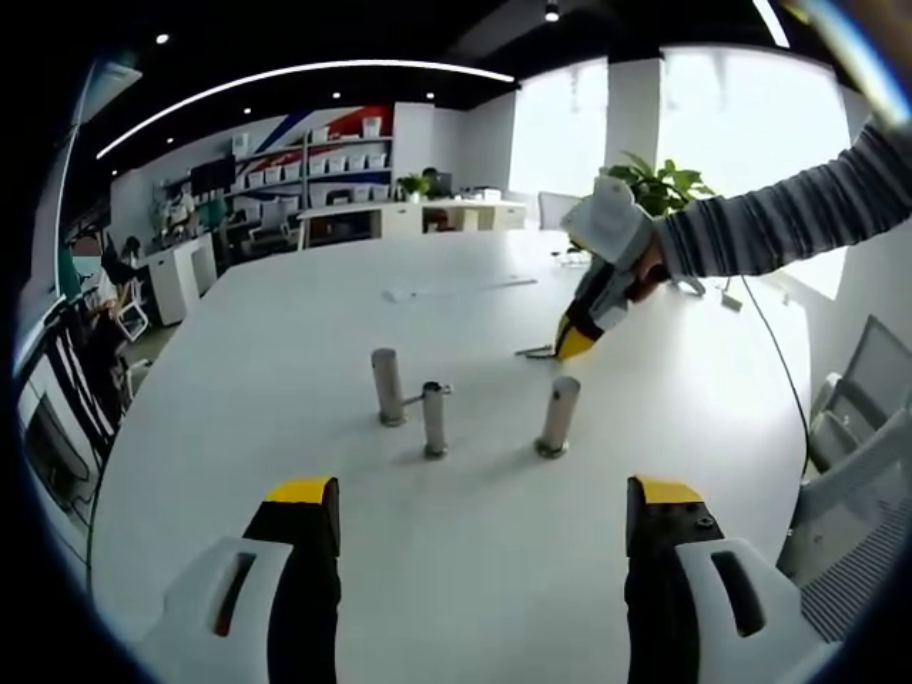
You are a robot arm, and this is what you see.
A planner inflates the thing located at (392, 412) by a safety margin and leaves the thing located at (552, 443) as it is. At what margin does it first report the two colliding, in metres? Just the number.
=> 0.11
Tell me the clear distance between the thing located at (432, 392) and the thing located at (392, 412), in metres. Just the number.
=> 0.04
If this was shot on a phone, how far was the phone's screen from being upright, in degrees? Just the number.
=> 30
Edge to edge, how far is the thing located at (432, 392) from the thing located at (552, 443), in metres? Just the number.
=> 0.07
